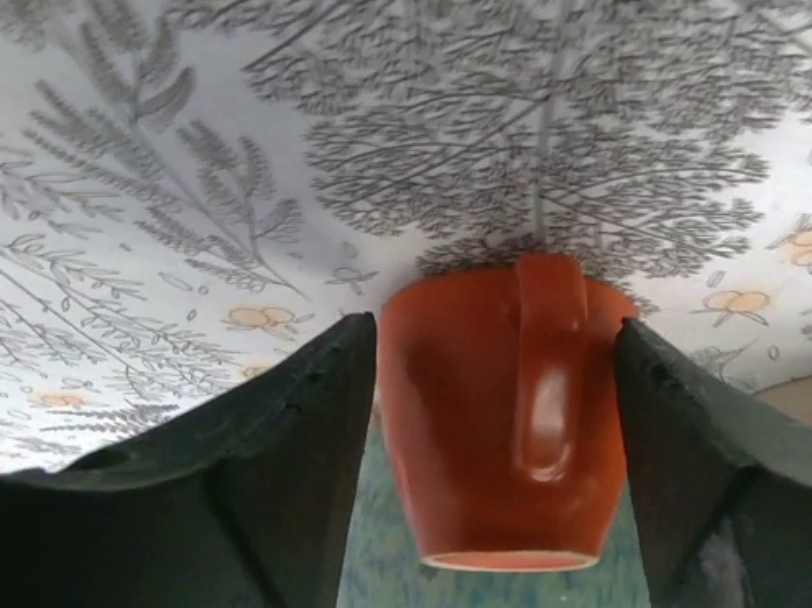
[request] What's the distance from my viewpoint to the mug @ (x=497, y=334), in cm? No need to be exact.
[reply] I'd estimate 14 cm.
